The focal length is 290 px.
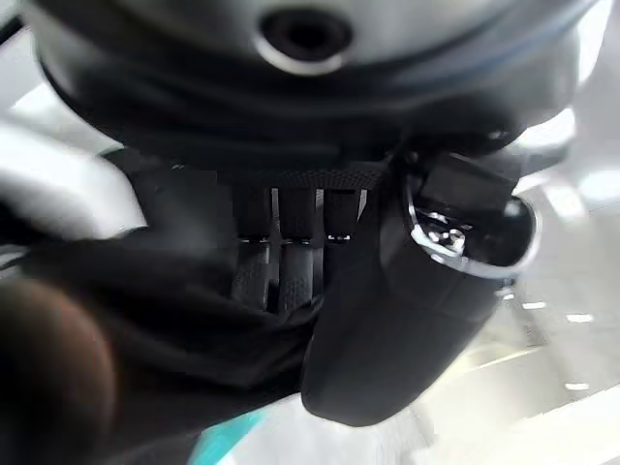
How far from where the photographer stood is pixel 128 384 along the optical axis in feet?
0.380

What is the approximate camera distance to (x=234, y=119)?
0.061m

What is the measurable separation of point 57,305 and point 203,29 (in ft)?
0.413

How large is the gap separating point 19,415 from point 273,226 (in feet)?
0.368

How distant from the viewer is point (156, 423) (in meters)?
0.115

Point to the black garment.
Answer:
(145, 335)

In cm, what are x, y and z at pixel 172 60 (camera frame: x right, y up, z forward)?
(-2.5, 3.1, 4.9)

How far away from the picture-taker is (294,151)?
0.230 feet

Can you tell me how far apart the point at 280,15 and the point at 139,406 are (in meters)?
0.140

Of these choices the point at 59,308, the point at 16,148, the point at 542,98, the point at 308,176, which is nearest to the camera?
the point at 542,98

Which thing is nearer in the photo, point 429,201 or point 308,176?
point 429,201

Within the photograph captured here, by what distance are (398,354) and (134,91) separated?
70mm

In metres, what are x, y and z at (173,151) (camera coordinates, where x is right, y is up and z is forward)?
(-0.034, 0.021, 0.066)

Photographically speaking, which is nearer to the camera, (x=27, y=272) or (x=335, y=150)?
(x=335, y=150)

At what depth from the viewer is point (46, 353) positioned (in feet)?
0.362

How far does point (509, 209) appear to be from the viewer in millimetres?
57

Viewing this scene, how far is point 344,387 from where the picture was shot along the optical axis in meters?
0.066

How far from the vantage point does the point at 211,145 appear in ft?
0.214
